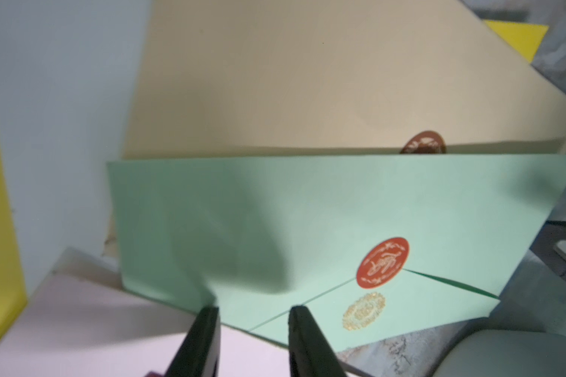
Question: To bring the camera into contact with one of the round orange seal seen at (384, 260) or the cream envelope seen at (309, 49), which needs less travel?
Answer: the cream envelope

Question: Suppose the picture is rotated 270 degrees counterclockwise. Is the round orange seal seen at (384, 260) then in the bottom or top half?
Answer: bottom

Question: If I poke the right side of the round orange seal seen at (384, 260), as seen in the image, does it move closer to the green envelope seen at (257, 235)?
Answer: yes

Question: Comparing closeness to the camera, which of these claims is a mistake: the cream envelope seen at (309, 49) is nearer or the round orange seal seen at (384, 260) is nearer?
Answer: the round orange seal is nearer

